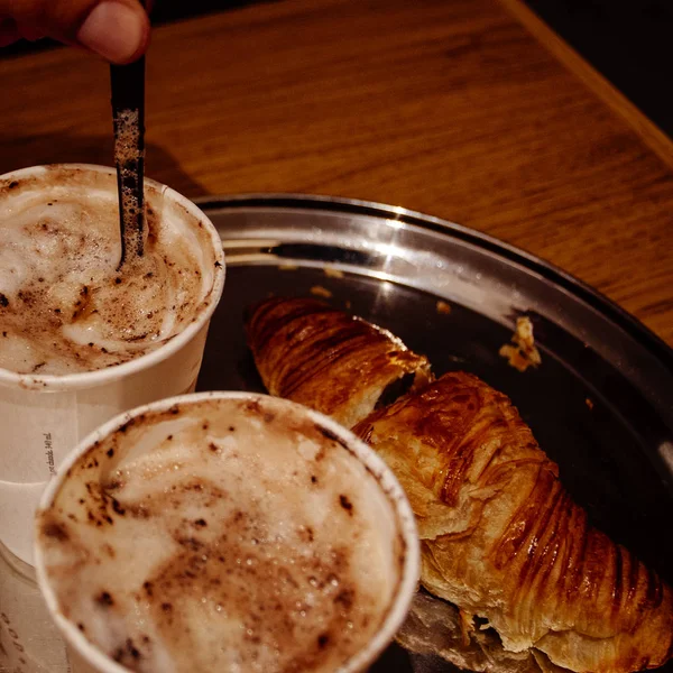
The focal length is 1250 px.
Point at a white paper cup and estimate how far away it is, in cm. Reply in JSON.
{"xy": [264, 406], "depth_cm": 30.2}
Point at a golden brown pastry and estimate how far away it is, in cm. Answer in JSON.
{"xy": [326, 357], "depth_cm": 40.5}
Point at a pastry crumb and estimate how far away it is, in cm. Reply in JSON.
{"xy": [522, 347], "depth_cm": 44.7}
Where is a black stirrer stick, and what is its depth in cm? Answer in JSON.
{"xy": [130, 153], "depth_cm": 33.4}
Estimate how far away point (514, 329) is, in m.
0.45
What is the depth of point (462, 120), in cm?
55.5
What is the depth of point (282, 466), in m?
0.31
